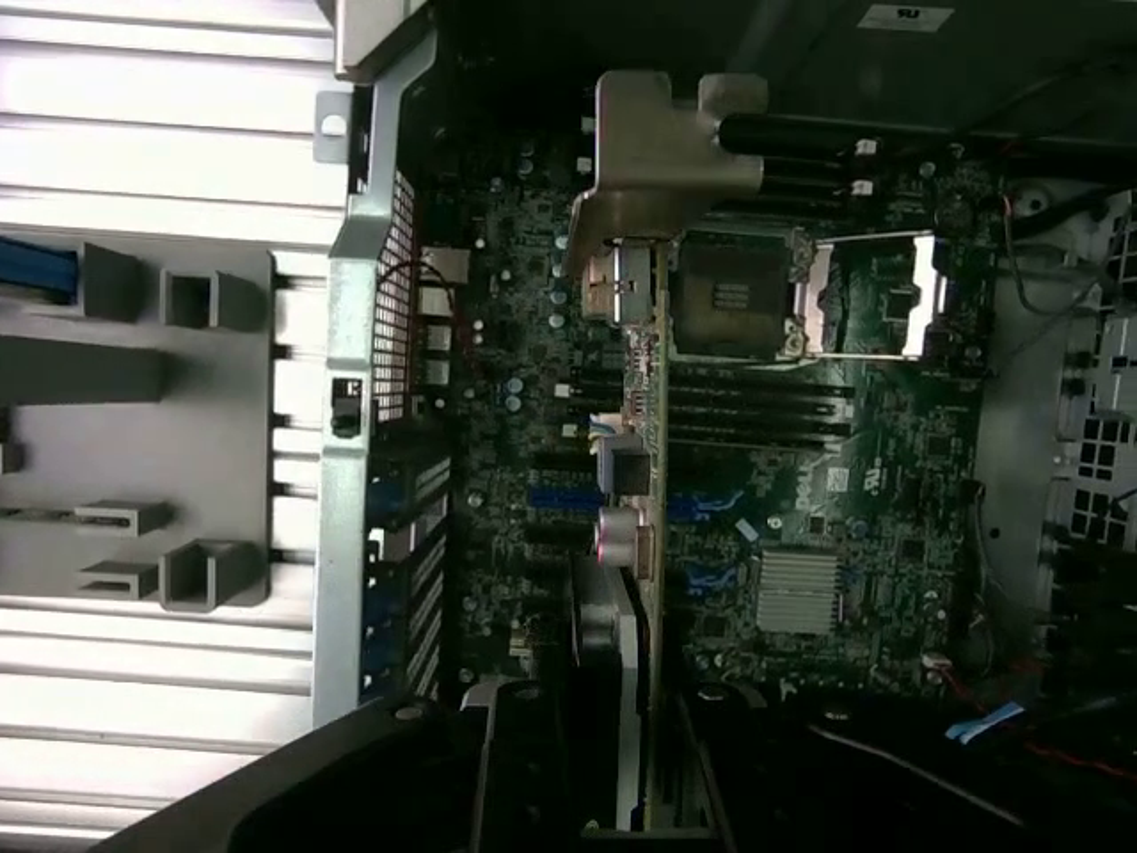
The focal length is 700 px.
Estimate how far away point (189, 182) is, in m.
0.393
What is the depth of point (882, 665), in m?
0.393
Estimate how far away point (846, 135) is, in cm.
36.6
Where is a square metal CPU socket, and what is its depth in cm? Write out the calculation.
Location: (732, 294)
Edge pixels: (731, 242), (731, 359)
Size in pixels = 359 - 242 = 117 px
Actual size ≈ 6.3 cm
Depth = focal length · actual size / size in pixels = 700 · 6.3 / 117 = 37.7 cm
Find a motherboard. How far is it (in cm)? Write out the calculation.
Location: (819, 448)
Edge pixels: (433, 406), (978, 418)
Size in pixels = √((978 - 433)² + (418 - 406)²) = 545 px
Actual size ≈ 29.8 cm
Depth = focal length · actual size / size in pixels = 700 · 29.8 / 545 = 38.3 cm
